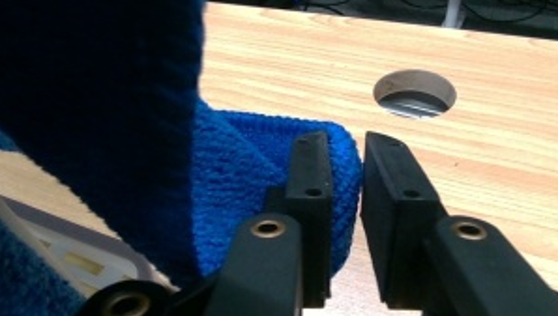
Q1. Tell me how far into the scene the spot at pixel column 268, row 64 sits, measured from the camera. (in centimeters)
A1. About 28.9 centimeters.

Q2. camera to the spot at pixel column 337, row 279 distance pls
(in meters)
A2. About 0.167 meters.

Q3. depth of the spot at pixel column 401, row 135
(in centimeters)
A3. About 22.1 centimeters.

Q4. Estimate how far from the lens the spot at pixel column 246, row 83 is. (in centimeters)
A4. About 27.6 centimeters.

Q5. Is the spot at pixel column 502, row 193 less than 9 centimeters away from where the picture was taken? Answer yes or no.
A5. No.

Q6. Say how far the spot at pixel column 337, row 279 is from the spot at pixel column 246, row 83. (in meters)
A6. About 0.156 meters.

